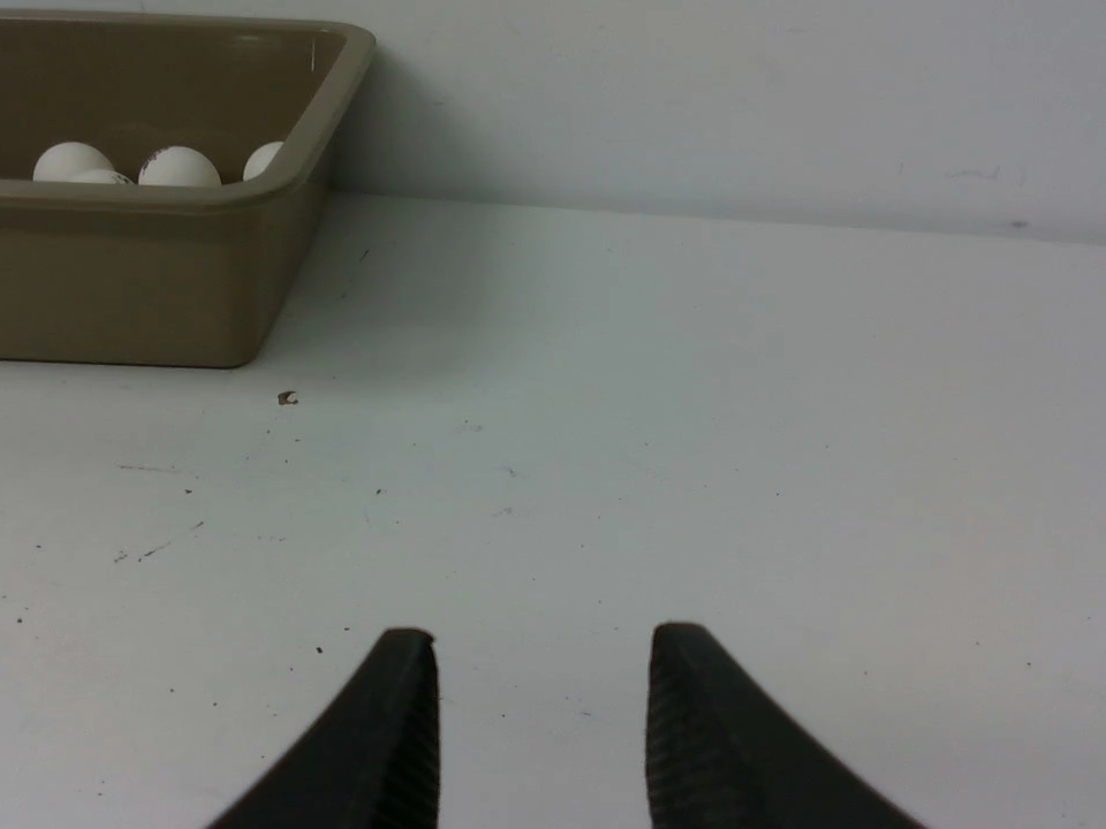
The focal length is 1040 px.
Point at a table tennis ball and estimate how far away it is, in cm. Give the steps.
Pixel: (180, 168)
Endpoints: (143, 166), (213, 166)
Span in pixels = 213 - 143 = 70 px
Physical span ≈ 3.3 cm
Distance = focal length · physical span / span in pixels = 1040 · 3.3 / 70 = 49.0 cm
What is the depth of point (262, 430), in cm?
40.7
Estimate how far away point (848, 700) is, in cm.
29.9
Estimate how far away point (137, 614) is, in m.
0.327
